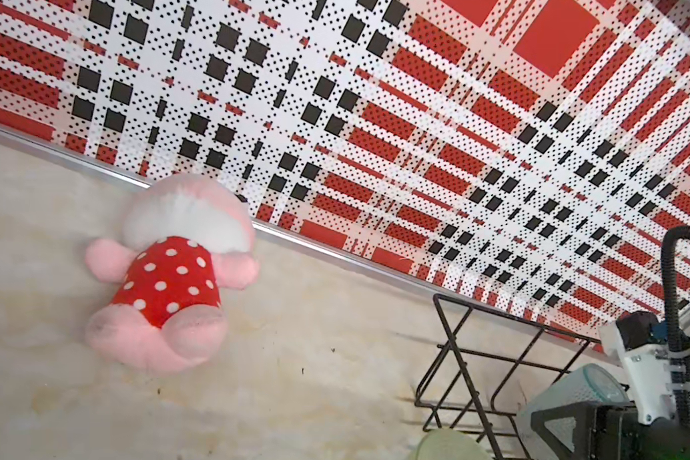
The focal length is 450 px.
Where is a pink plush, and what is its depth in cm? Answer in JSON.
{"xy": [181, 255], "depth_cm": 36.0}
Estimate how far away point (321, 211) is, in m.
0.62
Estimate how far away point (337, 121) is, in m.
0.54
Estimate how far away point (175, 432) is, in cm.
33.2
